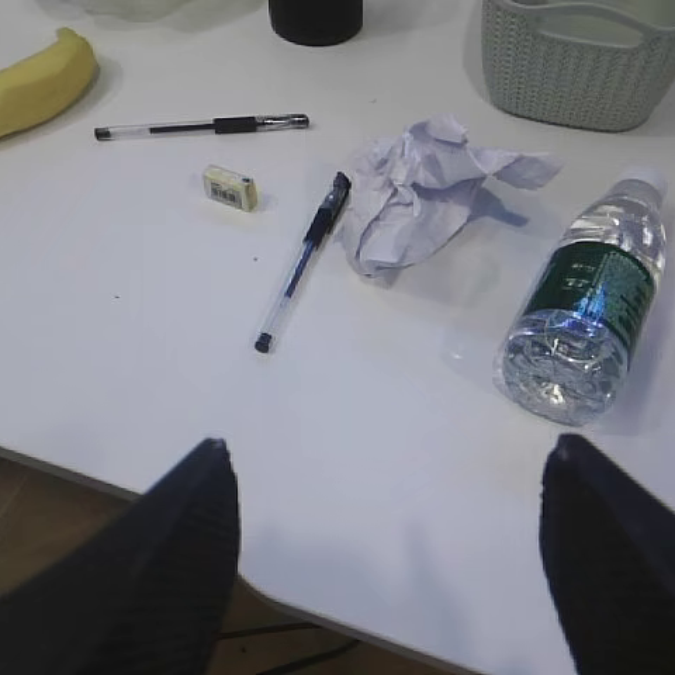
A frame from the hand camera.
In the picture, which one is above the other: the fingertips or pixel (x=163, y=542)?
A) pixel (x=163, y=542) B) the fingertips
B
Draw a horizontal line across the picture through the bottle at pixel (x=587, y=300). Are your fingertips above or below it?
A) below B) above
A
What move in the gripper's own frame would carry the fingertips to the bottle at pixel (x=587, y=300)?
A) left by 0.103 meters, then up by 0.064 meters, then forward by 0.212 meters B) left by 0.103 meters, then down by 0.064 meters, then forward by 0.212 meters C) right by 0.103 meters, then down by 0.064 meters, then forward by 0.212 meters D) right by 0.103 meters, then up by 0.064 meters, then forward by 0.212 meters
C
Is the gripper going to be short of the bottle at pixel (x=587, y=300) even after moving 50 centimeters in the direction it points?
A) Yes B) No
B
